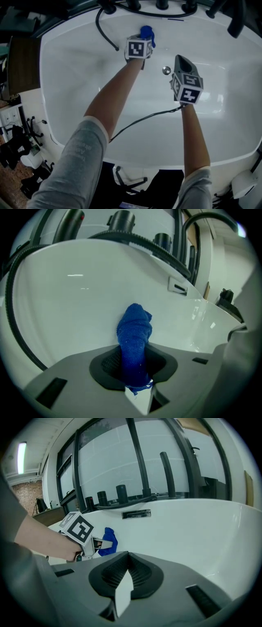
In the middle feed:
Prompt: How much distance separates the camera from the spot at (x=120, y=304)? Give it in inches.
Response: 3.2 in.

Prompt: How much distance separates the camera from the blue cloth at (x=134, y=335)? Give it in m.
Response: 0.087 m.

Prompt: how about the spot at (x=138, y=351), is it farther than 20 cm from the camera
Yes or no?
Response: No.

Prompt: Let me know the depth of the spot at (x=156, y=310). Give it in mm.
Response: 117 mm.

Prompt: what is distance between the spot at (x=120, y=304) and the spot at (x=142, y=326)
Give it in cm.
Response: 4.7 cm.

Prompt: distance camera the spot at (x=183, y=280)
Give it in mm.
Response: 126 mm.

